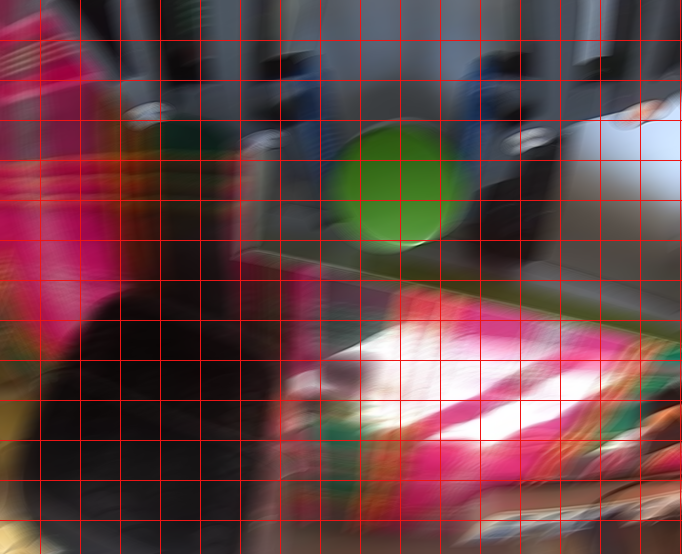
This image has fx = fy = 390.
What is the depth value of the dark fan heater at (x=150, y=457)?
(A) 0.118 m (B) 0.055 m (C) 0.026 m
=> (A) 0.118 m
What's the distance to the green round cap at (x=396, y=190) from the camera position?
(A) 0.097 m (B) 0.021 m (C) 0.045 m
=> (A) 0.097 m
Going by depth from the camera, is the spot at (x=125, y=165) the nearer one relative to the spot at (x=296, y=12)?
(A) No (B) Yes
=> (A) No
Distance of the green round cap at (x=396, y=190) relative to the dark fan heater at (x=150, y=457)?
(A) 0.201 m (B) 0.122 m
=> (B) 0.122 m
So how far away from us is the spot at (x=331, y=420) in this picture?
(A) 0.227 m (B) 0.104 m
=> (A) 0.227 m
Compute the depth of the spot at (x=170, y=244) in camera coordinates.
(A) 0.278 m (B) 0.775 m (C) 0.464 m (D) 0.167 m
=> (D) 0.167 m
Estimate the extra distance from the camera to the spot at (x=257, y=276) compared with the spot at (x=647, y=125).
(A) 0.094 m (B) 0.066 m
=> (B) 0.066 m
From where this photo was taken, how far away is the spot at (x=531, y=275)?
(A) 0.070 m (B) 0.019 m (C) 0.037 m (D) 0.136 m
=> (D) 0.136 m
